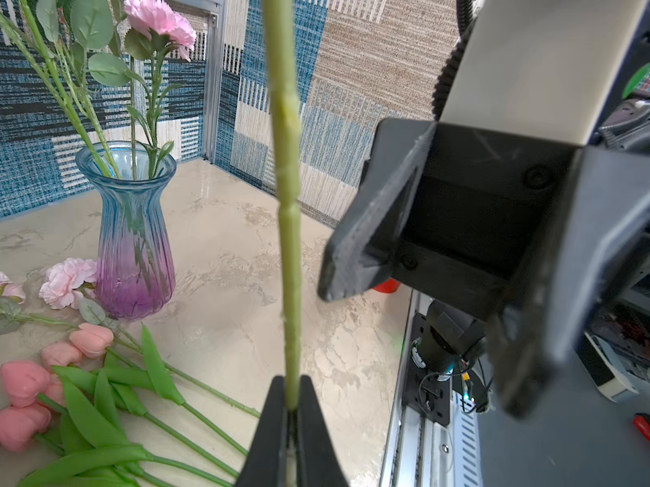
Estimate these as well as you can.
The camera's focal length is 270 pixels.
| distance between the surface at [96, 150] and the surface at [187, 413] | 31.0 cm |
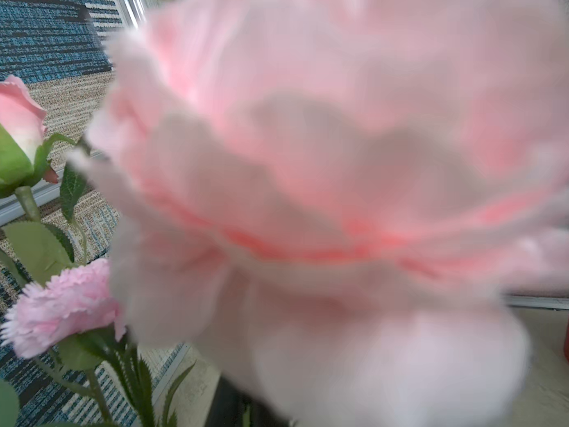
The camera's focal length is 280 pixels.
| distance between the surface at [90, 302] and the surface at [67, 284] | 1.5 cm |
